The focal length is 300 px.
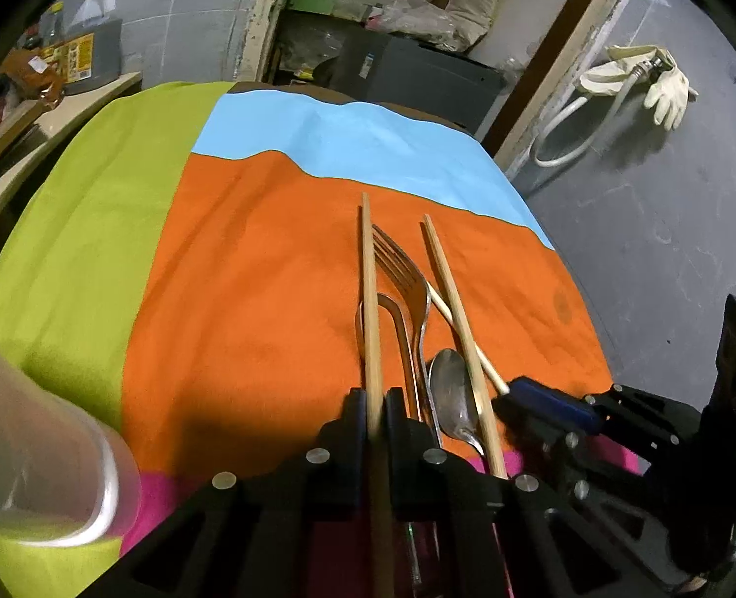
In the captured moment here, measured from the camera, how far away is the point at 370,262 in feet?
0.539

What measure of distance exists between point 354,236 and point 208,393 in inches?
4.75

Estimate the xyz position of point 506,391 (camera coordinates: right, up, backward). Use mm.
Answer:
(75, -49, -146)

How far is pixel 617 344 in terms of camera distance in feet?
1.783

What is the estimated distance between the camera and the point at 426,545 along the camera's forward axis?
91 millimetres

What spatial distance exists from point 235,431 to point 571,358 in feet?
0.739

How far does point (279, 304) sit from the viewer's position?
13.7cm

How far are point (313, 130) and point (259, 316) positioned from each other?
0.182 metres

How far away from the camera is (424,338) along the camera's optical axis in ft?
0.509

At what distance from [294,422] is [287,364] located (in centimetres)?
2.5

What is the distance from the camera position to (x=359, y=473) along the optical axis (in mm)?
72

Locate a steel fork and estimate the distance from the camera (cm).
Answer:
[405,278], 17.0 cm

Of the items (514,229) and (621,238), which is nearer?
(514,229)

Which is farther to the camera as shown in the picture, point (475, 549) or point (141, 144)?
point (141, 144)

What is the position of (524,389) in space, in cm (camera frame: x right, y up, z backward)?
(8.6, -4.8, -14.4)

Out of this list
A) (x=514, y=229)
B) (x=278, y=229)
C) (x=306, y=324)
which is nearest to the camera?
(x=306, y=324)

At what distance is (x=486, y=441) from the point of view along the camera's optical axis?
0.128 m

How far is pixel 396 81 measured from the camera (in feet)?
2.649

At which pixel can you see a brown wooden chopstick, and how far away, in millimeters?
(368,283), 156 millimeters
